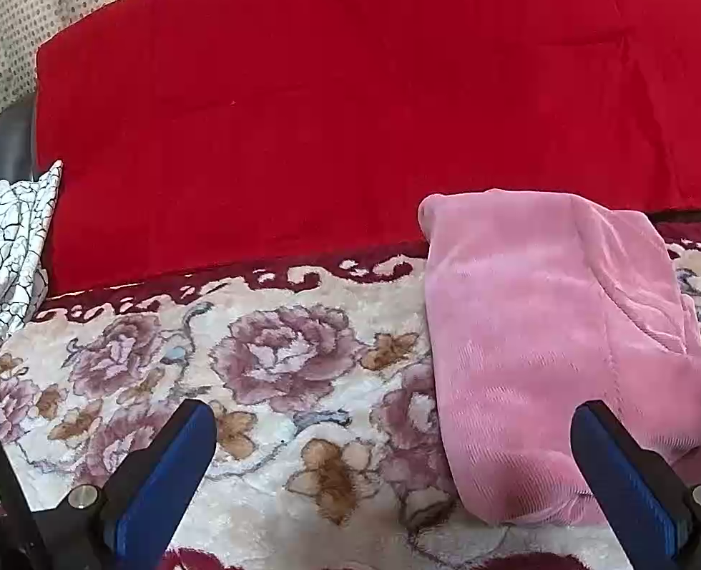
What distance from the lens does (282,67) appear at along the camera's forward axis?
1.885 feet

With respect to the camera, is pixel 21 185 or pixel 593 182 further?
pixel 21 185

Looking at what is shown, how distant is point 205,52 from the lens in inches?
23.28

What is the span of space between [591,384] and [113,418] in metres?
0.392

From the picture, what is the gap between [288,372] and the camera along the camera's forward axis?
1.233 feet

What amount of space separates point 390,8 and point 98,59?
528mm

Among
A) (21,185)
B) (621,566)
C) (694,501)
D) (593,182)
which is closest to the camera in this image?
(694,501)

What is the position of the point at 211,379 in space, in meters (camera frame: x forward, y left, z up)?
(0.371, 0.124, -0.084)

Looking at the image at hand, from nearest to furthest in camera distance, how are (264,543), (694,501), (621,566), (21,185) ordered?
(694,501) < (621,566) < (264,543) < (21,185)

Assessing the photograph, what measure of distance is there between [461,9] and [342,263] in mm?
405

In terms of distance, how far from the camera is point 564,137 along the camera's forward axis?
50.6cm

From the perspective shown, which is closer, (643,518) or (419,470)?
(643,518)

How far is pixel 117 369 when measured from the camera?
423 mm

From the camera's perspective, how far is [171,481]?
0.088 metres

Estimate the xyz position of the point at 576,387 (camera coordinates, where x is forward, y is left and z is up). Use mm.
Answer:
(202, -116, -54)

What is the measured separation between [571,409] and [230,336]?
31.8cm

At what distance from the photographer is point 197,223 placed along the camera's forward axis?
23.44 inches

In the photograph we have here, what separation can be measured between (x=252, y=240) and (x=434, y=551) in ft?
1.499

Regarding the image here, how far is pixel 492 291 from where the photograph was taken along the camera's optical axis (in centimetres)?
28.2

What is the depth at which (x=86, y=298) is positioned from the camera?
1.907 feet

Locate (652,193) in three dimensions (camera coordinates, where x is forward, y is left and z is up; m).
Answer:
(0.475, -0.399, 0.122)

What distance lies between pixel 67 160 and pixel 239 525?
2.321 ft

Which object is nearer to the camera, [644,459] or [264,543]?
[644,459]
